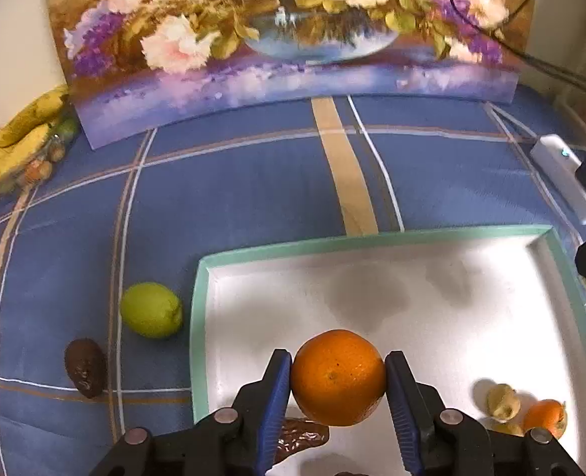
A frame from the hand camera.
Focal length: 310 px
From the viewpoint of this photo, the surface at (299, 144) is 29 centimeters away.
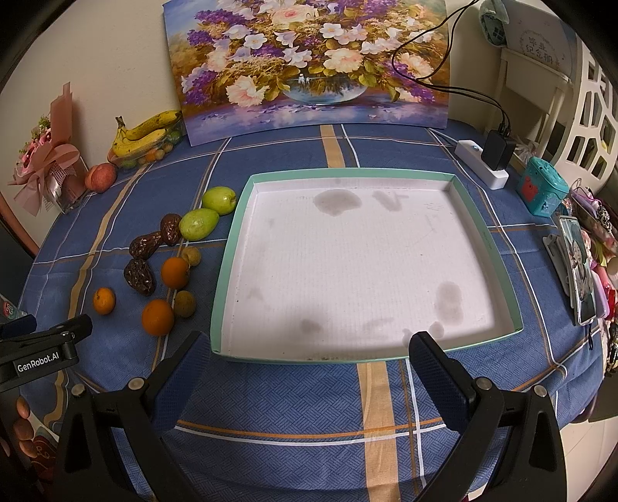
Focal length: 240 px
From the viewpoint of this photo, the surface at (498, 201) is 28 centimeters away.
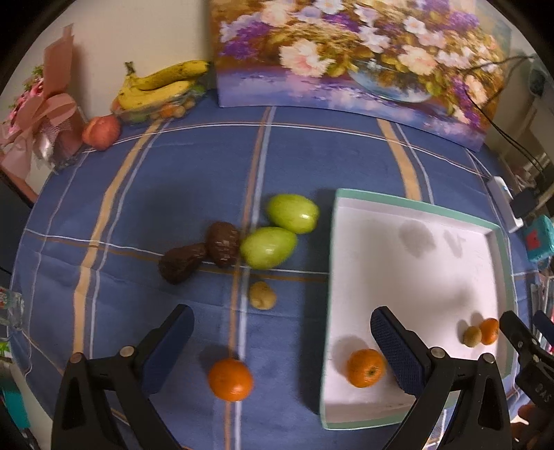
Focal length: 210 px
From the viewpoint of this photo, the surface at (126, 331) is 17 centimeters away.
